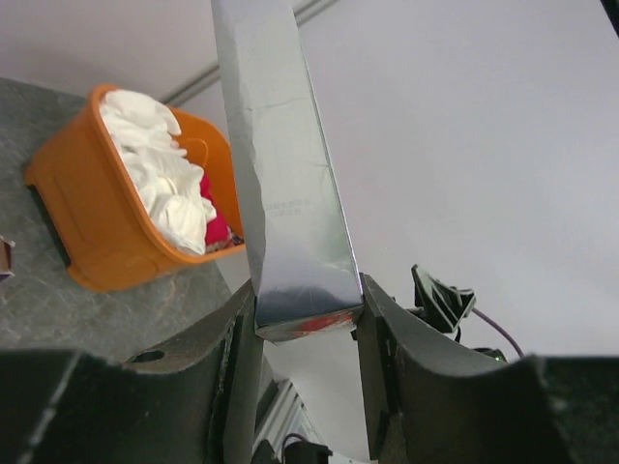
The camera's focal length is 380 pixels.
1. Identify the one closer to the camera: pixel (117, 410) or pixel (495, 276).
Pixel (117, 410).
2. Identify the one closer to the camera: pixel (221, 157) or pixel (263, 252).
Pixel (263, 252).
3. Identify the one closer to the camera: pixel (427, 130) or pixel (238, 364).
Pixel (238, 364).
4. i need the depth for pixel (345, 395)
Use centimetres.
About 93.1 cm.
